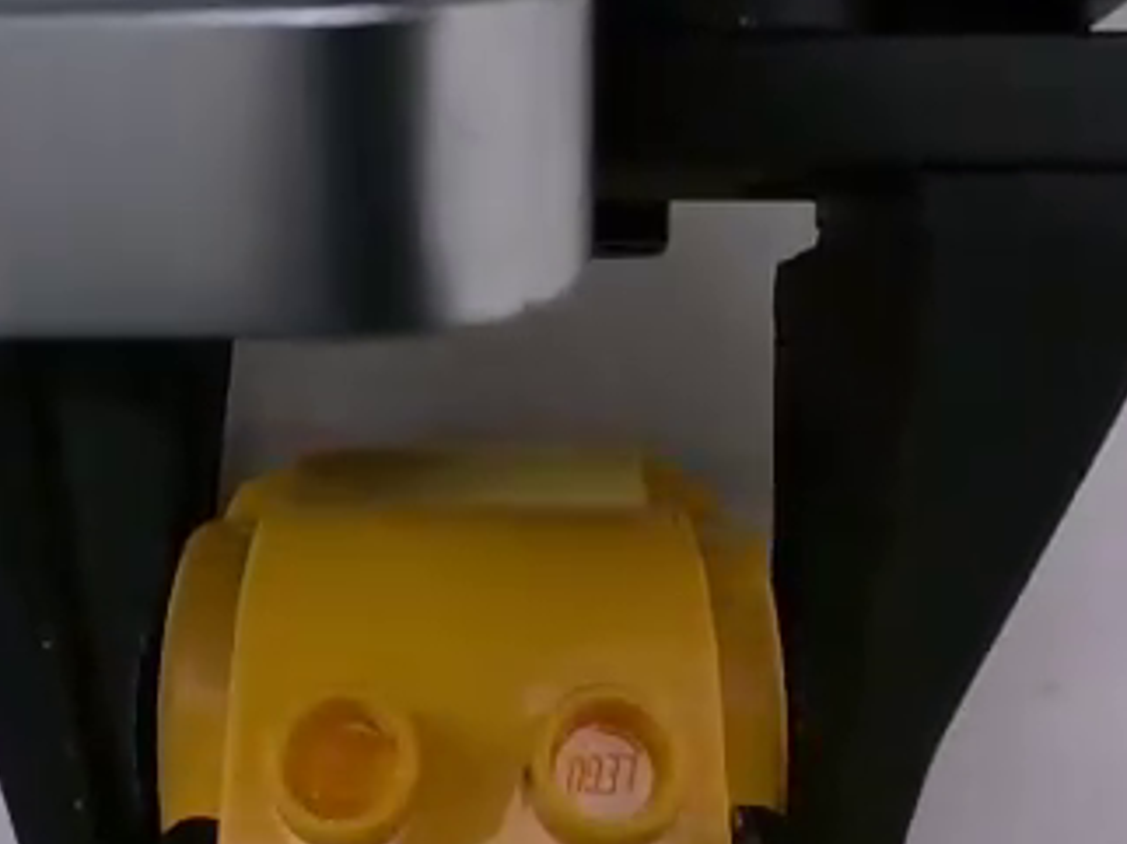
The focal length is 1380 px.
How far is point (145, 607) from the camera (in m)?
0.12
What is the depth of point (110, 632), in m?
0.11
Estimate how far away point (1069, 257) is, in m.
0.09
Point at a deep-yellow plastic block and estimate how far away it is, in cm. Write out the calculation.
Position in the image: (477, 695)
Endpoints: (222, 833), (726, 833)
Apparent span = 726 - 222 = 504 px
True span ≈ 3.1 cm
Depth = focal length * true span / apparent span = 1380 * 3.1 / 504 = 8.5 cm
